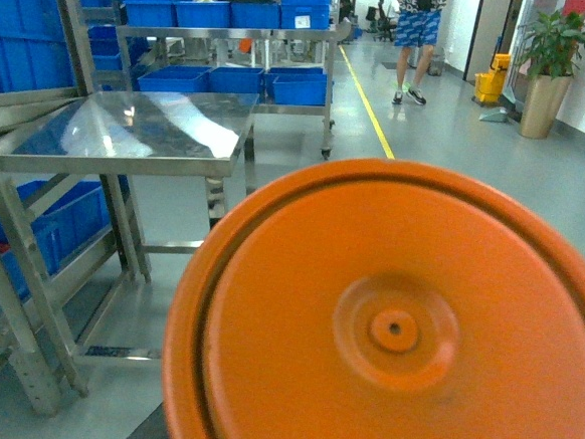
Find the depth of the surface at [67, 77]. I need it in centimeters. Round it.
131 cm.
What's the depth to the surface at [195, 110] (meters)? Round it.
1.16 m.
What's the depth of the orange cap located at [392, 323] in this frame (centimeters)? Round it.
9 cm.
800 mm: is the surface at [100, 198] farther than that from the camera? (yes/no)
Yes.
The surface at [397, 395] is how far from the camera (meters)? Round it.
0.09 m.
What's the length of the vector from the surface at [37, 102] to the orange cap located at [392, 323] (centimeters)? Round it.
128 cm.
